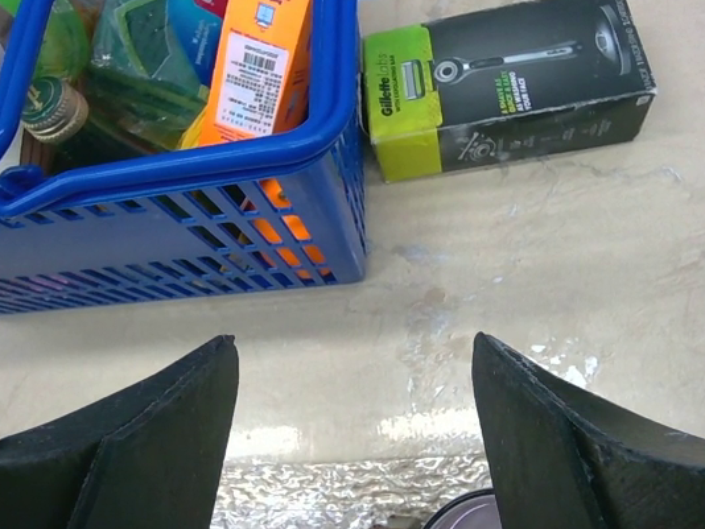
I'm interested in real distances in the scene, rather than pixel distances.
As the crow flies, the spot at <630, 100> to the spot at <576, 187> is 2.5 inches.
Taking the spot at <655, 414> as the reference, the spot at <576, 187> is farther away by 2.5 inches.
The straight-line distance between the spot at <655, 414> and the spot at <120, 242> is 12.6 inches.
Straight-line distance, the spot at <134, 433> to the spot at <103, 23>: 12.0 inches.
